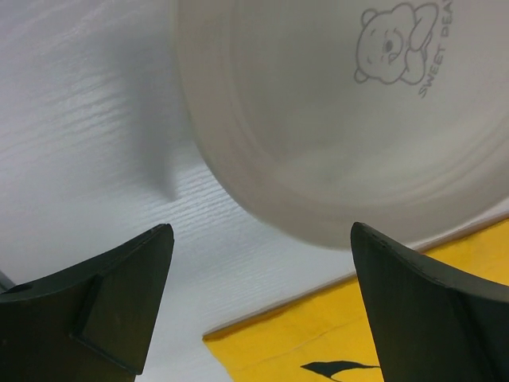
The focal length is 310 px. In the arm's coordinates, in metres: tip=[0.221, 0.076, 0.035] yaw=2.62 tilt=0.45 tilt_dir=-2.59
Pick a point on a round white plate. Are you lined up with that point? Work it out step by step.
Round white plate: at (339, 113)
Going straight down, the gripper lands at: (250, 205)
Offset right in the picture: about 0.046 m
Offset up in the picture: about 0.049 m
Picture right, in the arm's axes = (cos(yaw), sin(yaw)) = (cos(2.62), sin(2.62)) = (-0.867, 0.498)
Picture up, in the arm's axes = (-sin(yaw), cos(yaw)) = (-0.498, -0.867)
Move = offset right * picture right + offset up * picture up = 0.046 * (-0.867, 0.498) + 0.049 * (-0.498, -0.867) = (-0.064, -0.020) m
New position = tip + move = (0.221, 0.076) + (-0.064, -0.020) = (0.157, 0.056) m
Length of the move = sqrt((-0.064)^2 + (-0.020)^2) = 0.067 m
Lined up (within 0.02 m)? 0.067 >= 0.02, so no
